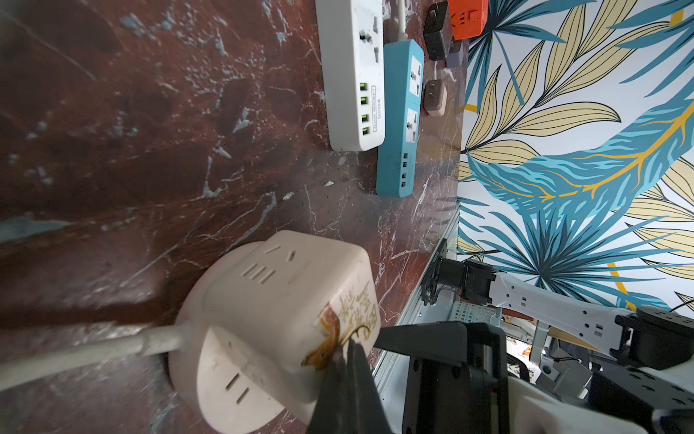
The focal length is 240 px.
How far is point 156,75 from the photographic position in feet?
0.351

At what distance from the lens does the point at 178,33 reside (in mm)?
111

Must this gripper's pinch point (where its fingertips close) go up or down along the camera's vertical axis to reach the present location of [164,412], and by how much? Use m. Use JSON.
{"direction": "down", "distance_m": 0.048}

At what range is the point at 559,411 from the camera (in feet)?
0.293

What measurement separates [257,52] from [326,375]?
0.531 ft

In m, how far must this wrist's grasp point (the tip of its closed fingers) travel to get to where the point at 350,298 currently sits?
0.020

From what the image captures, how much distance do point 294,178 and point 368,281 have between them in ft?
0.336

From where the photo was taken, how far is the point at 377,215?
0.316 metres

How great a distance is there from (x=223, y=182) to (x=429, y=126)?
410 mm

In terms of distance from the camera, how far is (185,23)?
0.113 m

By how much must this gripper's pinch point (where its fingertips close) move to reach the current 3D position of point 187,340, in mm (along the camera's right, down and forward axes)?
(-77, 6, 22)

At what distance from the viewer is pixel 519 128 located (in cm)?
68.1

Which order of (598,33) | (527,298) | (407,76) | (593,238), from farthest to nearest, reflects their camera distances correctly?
(593,238), (598,33), (527,298), (407,76)

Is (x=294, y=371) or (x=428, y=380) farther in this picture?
(x=428, y=380)

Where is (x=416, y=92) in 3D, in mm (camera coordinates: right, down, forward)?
(82, -136, 284)

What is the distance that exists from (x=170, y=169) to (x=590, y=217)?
3.068 ft

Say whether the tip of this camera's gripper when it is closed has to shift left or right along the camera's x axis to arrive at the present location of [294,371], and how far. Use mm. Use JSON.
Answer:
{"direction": "left", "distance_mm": 18}

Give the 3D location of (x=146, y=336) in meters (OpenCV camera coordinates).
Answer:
(-0.092, 0.052, 0.112)

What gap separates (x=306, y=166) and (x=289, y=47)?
7.6 centimetres

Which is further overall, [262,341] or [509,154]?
[509,154]

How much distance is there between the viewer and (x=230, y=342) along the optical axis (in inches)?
4.23

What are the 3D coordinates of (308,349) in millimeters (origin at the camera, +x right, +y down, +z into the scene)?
(-14, 45, 88)

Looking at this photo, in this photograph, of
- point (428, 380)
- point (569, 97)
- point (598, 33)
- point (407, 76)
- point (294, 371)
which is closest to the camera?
point (294, 371)

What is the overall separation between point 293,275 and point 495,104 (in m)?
0.803

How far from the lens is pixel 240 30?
13.5 cm

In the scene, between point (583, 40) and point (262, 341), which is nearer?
point (262, 341)

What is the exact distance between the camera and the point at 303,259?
11.7cm
